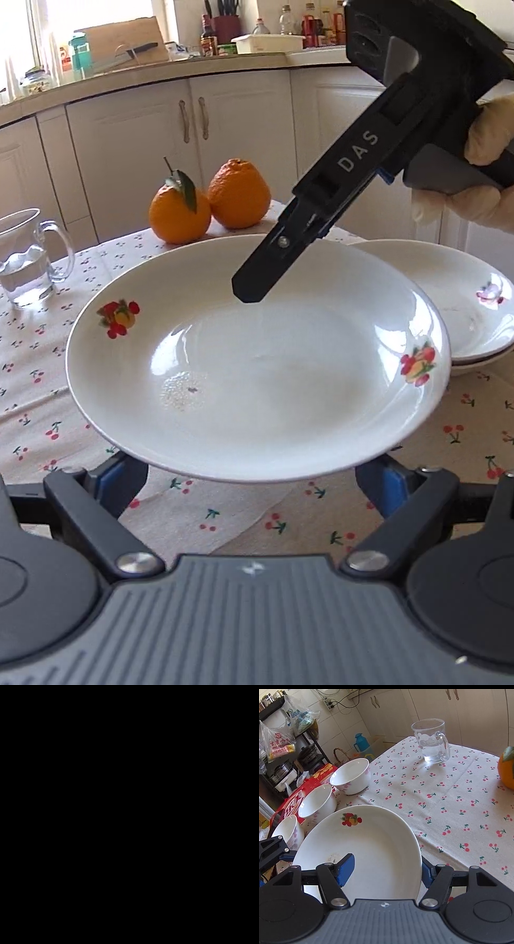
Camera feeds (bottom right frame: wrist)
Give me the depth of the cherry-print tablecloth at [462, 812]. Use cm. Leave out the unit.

24.4

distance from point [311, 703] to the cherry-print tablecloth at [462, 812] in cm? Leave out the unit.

177.3

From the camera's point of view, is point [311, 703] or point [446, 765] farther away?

point [311, 703]

